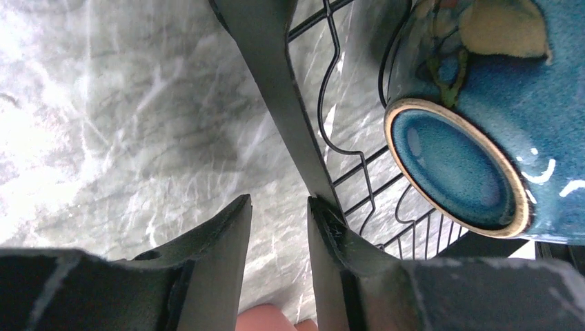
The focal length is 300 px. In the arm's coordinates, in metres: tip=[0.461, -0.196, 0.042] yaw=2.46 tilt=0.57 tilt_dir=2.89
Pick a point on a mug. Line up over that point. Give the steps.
Mug: at (484, 122)
Where the gripper would land: (257, 172)
Gap right in the picture ≈ 0.044 m
Gap up in the picture ≈ 0.060 m
Picture right, in the arm's axes = (cos(yaw), sin(yaw)) = (cos(2.46), sin(2.46)) = (-0.777, 0.630)
Picture up, in the arm's axes = (-sin(yaw), cos(yaw)) = (-0.630, -0.777)
Move = gap right × picture right + gap up × picture up = 0.044 × (-0.777, 0.630) + 0.060 × (-0.630, -0.777) = (-0.072, -0.019) m
Target = tip + move = (0.461, -0.196) + (-0.072, -0.019) = (0.389, -0.215) m
Distance to move = √((-0.072)² + (-0.019)²) = 0.074 m
Lined up before the move (within 0.02 m)? 0.074 ≥ 0.02, so no
